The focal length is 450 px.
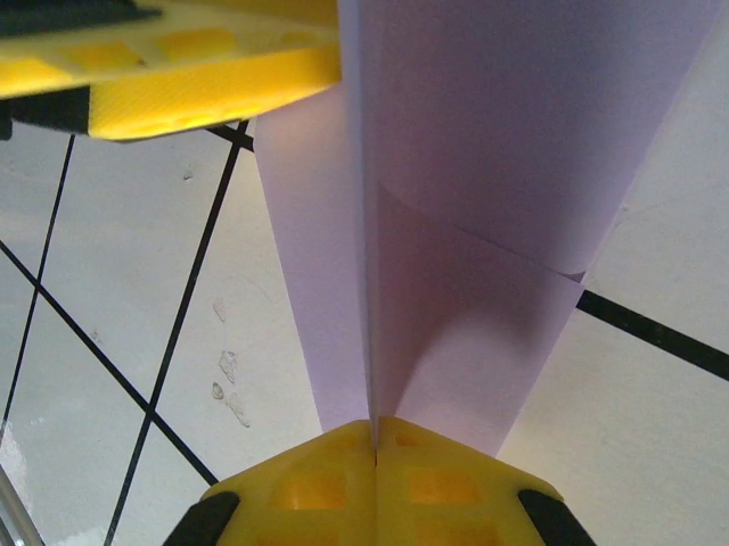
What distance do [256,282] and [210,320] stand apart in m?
0.024

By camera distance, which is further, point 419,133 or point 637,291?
point 419,133

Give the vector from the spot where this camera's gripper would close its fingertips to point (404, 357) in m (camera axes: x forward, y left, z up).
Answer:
(0.012, -0.007, 0.016)

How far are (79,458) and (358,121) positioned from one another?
17.9 cm

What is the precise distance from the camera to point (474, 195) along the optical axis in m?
0.096

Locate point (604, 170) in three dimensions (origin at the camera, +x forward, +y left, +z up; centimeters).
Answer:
(8.3, -4.5, 2.0)

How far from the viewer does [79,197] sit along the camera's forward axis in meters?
0.187

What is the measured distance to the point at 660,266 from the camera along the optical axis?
7.8cm

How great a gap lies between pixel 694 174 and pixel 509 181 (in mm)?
31

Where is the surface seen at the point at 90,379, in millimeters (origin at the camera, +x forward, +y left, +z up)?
(180, 110, -41)

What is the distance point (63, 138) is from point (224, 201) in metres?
0.111

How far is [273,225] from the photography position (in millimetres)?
128

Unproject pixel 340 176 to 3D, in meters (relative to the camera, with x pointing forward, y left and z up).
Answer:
(0.115, 0.006, 0.026)

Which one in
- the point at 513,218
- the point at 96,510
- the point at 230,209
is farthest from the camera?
the point at 96,510

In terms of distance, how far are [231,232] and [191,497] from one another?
0.088 m

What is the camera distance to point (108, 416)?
172 mm

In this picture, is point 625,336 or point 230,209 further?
point 230,209

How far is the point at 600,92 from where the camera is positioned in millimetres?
83

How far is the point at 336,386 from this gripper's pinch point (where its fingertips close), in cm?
2.5

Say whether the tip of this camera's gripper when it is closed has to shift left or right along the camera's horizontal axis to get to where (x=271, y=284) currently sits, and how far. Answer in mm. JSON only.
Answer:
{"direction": "left", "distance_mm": 28}

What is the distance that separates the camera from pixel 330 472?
0.070 metres

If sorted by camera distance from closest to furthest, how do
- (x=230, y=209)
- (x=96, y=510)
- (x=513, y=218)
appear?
(x=513, y=218) → (x=230, y=209) → (x=96, y=510)

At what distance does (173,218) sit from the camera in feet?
0.499

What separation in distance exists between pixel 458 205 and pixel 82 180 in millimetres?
165

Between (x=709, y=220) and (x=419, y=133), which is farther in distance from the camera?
(x=419, y=133)

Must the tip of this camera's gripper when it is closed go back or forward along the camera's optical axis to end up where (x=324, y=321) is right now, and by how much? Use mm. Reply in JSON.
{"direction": "forward", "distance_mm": 25}

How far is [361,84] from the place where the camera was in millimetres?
112
